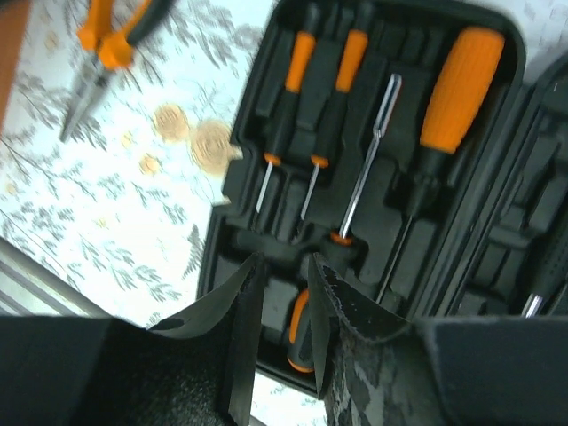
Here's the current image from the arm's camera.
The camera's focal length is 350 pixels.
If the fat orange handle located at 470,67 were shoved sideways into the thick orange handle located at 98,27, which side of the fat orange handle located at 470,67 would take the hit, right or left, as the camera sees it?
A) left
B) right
A
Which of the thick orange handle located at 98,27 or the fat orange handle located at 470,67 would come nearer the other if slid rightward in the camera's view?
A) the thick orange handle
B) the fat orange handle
A
